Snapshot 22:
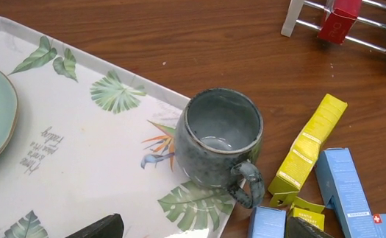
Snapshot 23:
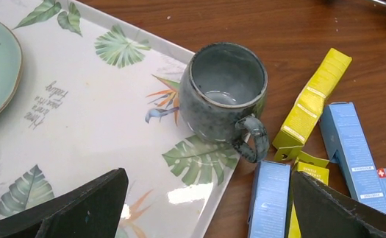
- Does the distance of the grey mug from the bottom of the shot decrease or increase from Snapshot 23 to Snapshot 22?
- Decrease
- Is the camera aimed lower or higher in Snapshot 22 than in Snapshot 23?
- Higher
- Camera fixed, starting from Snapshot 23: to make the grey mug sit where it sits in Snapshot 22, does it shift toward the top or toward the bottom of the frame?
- Toward the bottom
